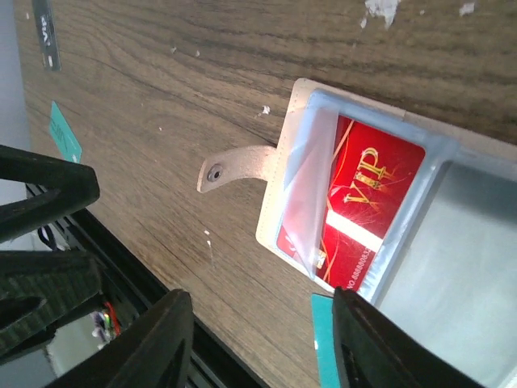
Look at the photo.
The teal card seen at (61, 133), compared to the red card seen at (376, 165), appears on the left side in the image.
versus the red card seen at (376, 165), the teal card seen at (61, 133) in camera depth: farther
